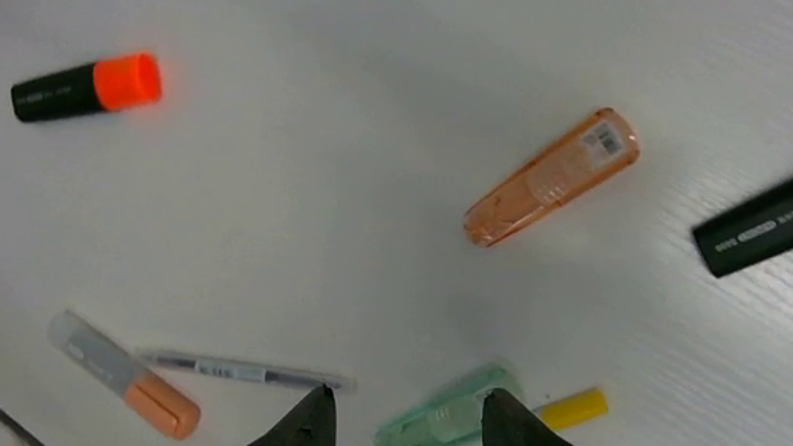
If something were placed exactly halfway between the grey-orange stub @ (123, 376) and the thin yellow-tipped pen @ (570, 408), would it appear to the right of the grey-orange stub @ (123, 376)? Yes
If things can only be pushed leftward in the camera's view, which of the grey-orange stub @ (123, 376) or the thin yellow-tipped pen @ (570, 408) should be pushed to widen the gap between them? The grey-orange stub
